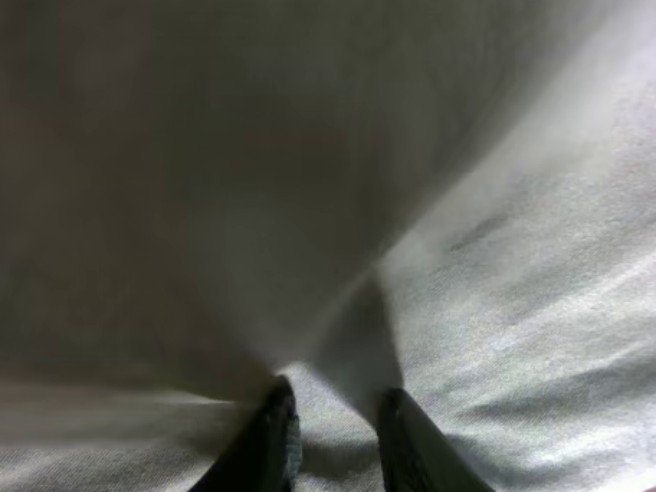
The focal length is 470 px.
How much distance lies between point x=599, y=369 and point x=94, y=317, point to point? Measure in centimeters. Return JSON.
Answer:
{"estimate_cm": 12.0}
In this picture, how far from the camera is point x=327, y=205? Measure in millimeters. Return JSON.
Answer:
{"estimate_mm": 82}
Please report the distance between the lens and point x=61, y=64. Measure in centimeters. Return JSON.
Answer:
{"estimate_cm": 6.3}
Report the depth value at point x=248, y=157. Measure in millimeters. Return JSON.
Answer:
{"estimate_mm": 75}
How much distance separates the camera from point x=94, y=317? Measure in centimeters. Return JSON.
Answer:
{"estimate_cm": 8.0}
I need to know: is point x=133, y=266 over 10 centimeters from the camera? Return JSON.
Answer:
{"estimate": false}
